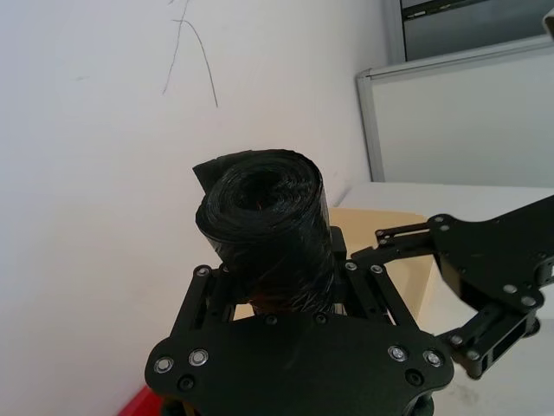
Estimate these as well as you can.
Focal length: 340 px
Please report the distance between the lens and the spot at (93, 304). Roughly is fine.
The camera is 0.34 meters from the spot at (93, 304).

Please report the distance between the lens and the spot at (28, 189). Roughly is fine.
The camera is 0.29 meters from the spot at (28, 189).

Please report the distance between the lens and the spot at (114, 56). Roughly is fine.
The camera is 0.34 meters from the spot at (114, 56).

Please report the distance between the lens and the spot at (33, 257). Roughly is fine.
The camera is 0.30 meters from the spot at (33, 257).

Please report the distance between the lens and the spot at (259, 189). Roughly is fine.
The camera is 0.14 meters from the spot at (259, 189).

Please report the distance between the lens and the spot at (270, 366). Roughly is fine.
The camera is 0.10 meters from the spot at (270, 366).

